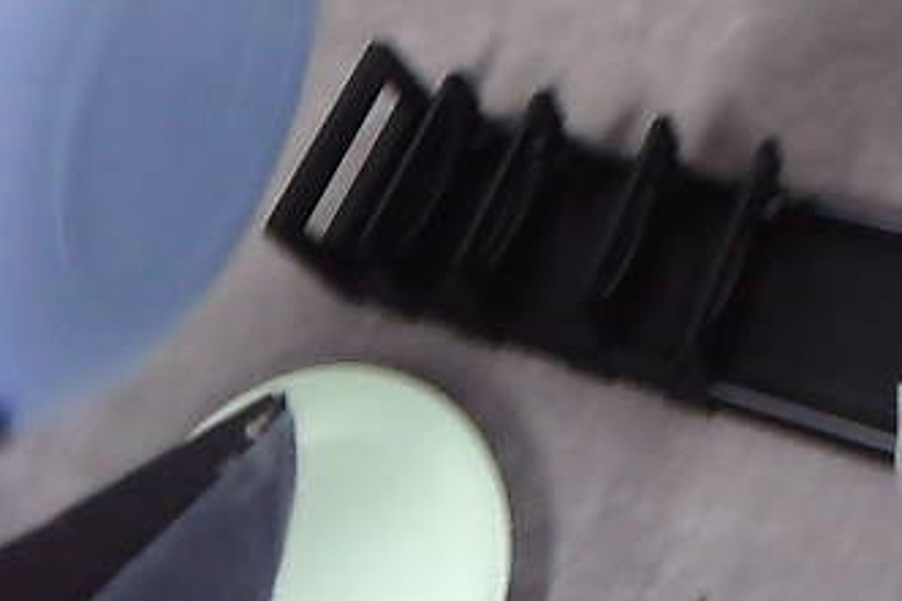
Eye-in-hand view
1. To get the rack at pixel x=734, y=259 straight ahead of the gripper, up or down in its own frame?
Move the gripper down.
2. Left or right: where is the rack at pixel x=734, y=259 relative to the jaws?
It's right for the rack at pixel x=734, y=259.
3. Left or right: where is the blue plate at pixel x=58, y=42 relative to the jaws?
It's left for the blue plate at pixel x=58, y=42.
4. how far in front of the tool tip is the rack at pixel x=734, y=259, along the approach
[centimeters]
40.4 cm.
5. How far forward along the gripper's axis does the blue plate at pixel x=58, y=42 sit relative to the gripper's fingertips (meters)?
0.153 m in the pointing direction.
